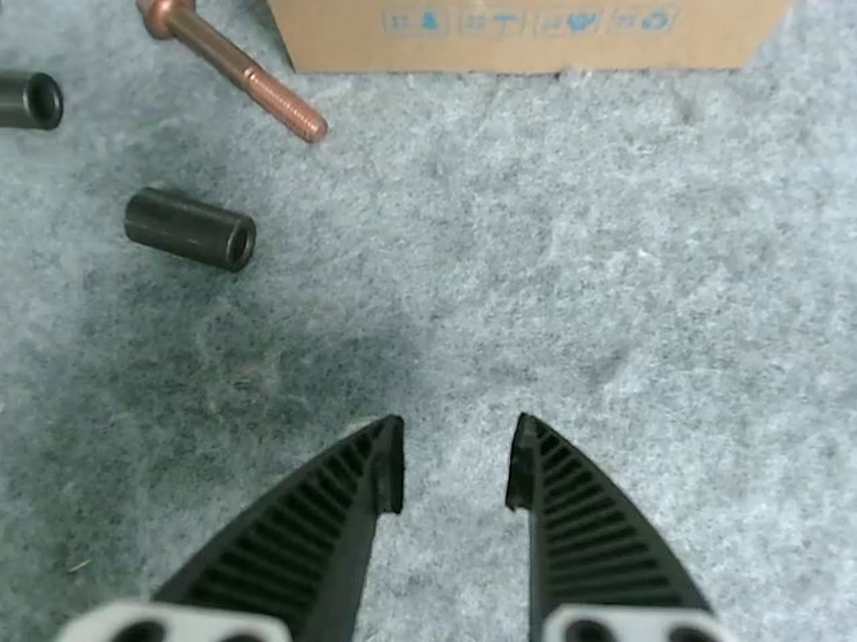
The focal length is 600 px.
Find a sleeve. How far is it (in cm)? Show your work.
Pixel: (192, 228)
Opposite edges: (127, 207), (253, 248)
Span in the image = √((253 − 127)² + (248 − 207)²) = 133 px
Real span ≈ 3.9 cm
Depth = focal length × real span / span in the image = 600 × 3.9 / 133 = 17.6 cm
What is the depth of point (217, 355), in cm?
18.2
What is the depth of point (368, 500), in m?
0.110
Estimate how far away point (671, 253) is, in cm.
18.9
